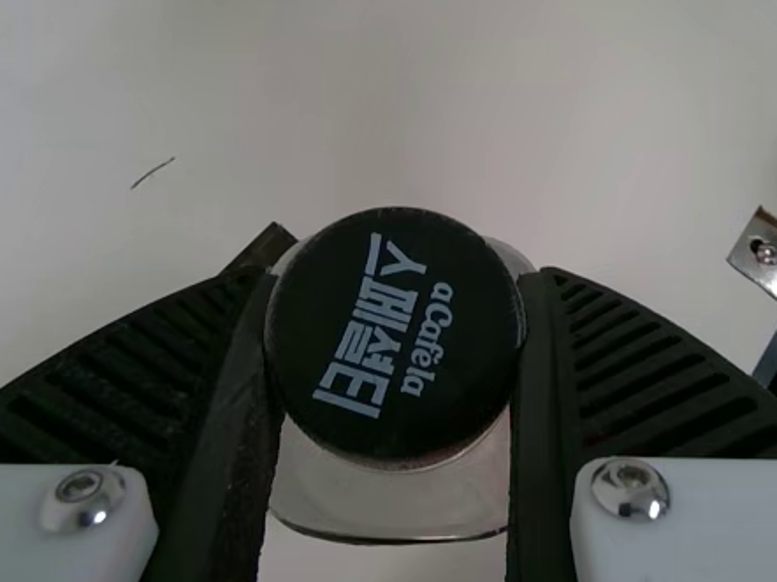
Can you estimate how wide the black cap actually is? (in centimetres)
4.0cm or so.
